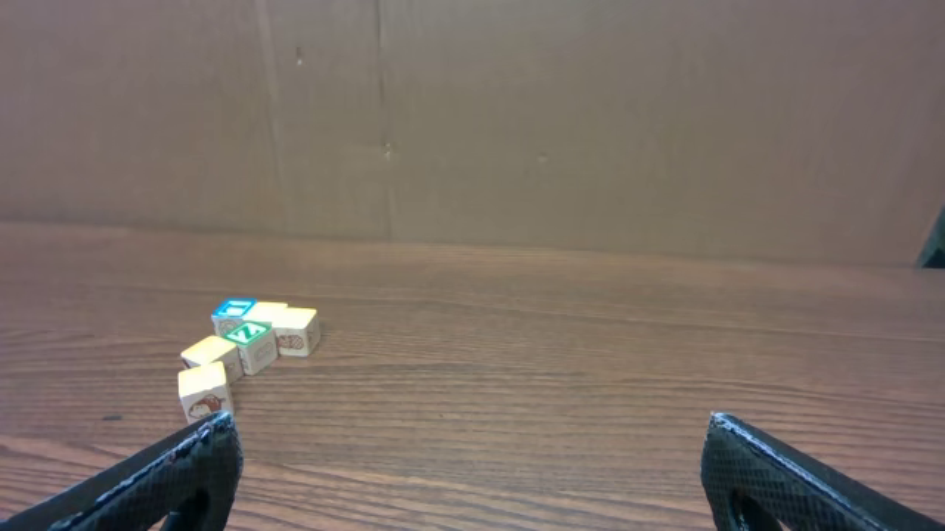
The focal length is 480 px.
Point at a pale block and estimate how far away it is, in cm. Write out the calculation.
Location: (214, 348)
Opposite edges: (189, 347), (242, 366)
Apparent size = sqrt((242 - 189)^2 + (366 - 347)^2) = 56 px
Actual size: about 4.2 cm
Depth = focal length * actual size / apparent size = 480 * 4.2 / 56 = 36.0 cm
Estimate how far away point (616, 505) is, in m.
0.285
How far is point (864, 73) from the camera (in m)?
0.498
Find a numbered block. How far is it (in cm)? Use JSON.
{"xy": [201, 385], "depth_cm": 33.5}
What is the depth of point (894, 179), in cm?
54.1
